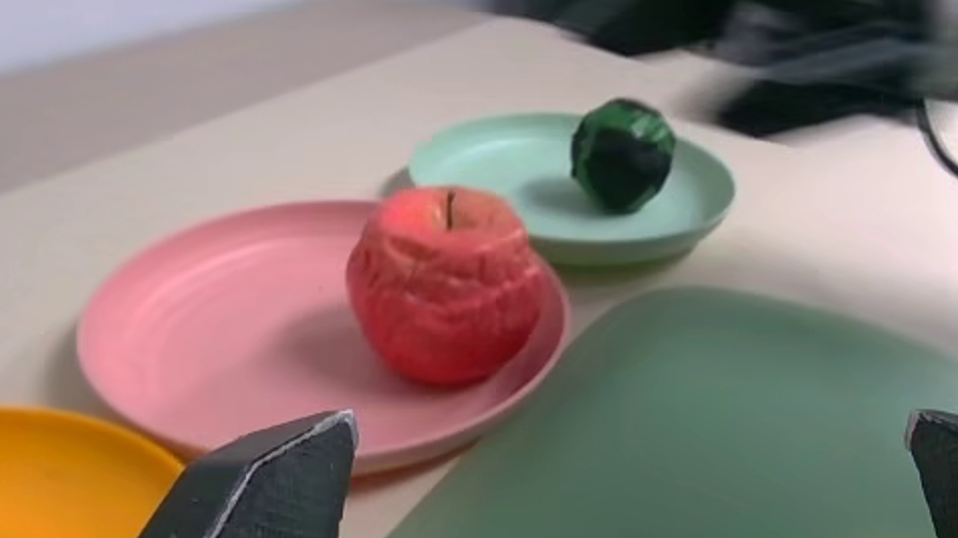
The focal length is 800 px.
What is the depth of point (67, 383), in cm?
30.4
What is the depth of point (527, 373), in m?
0.317
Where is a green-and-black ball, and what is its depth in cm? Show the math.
Location: (622, 152)
Edge pixels: (588, 114), (658, 192)
Size in the image = √((658 - 588)² + (192 - 114)²) = 105 px
Physical size ≈ 5.9 cm
Depth = focal length · physical size / size in the image = 800 · 5.9 / 105 = 45.0 cm
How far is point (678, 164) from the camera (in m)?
0.509
